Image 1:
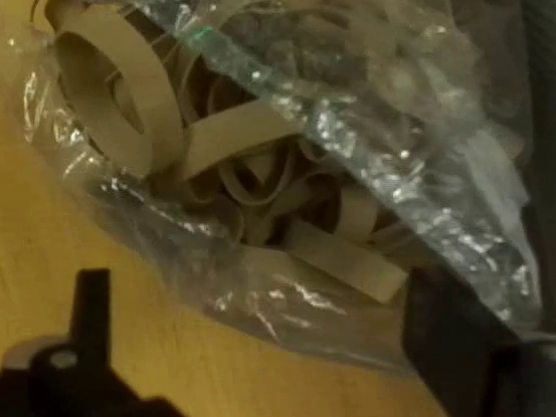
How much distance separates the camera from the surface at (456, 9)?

25.5 centimetres

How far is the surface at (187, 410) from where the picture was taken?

47.9 centimetres

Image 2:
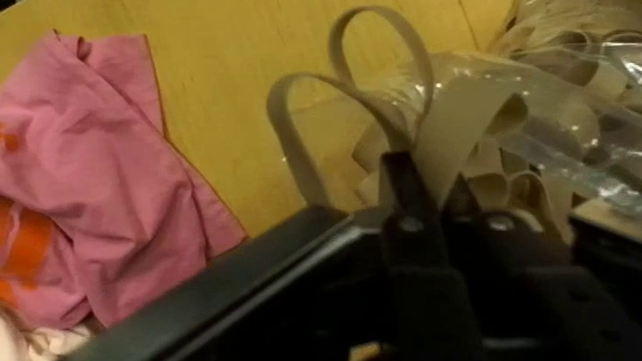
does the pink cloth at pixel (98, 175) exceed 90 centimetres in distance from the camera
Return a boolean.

False

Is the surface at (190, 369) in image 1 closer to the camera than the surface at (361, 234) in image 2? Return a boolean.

False

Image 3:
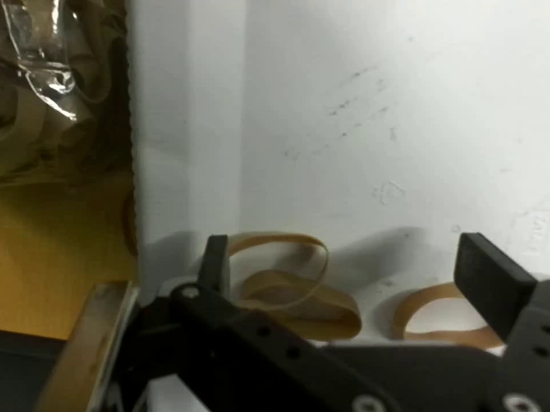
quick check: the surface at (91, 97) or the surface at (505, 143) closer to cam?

The surface at (505, 143)

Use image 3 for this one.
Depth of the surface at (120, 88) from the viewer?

21.6 centimetres

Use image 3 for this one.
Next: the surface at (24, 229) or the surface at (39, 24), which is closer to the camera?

The surface at (39, 24)

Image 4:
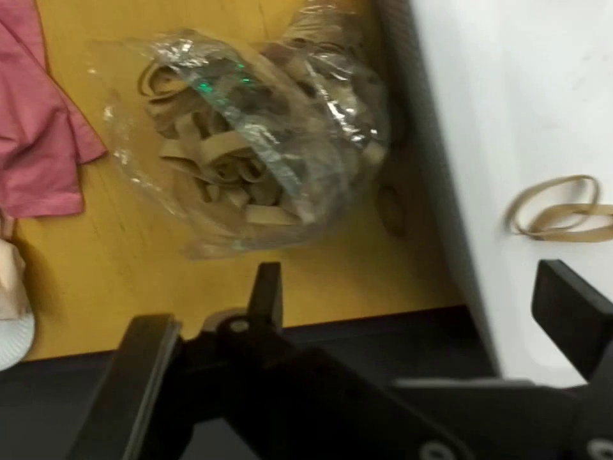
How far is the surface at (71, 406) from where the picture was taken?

64.1 centimetres

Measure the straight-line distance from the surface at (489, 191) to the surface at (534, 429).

22.8 centimetres

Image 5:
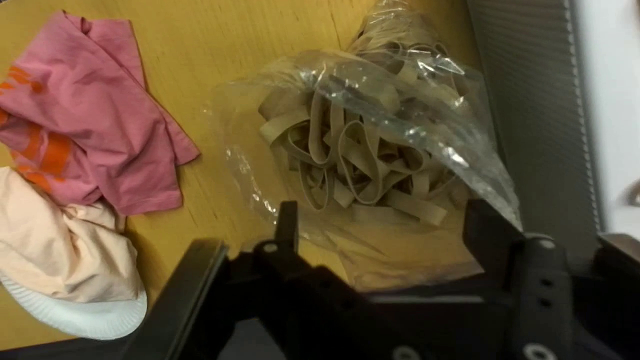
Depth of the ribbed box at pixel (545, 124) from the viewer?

25.7 centimetres

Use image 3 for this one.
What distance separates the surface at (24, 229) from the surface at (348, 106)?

30.7 centimetres

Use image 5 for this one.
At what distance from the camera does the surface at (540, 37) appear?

22.2 centimetres

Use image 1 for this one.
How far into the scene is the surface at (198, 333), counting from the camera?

45.4 centimetres

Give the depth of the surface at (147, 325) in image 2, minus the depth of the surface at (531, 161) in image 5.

-21.2 centimetres

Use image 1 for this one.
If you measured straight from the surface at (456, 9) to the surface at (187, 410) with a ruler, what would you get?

31.9 centimetres

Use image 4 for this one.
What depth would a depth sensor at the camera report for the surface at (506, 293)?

32.3 centimetres

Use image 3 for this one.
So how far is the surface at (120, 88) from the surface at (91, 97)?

2.1 centimetres

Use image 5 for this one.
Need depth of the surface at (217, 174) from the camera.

43.2 centimetres

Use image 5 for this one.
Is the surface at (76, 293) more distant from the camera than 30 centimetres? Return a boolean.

True

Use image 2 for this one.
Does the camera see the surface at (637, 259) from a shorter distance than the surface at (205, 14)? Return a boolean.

True

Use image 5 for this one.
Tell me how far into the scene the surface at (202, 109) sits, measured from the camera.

39.7 centimetres

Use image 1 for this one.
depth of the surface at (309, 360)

45.2 centimetres

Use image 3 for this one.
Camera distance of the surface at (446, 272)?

18.5 centimetres

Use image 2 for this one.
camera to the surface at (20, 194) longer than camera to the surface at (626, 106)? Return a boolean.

True

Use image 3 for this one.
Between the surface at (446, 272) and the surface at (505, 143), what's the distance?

5.8 centimetres

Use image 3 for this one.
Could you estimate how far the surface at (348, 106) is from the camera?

16.1 centimetres

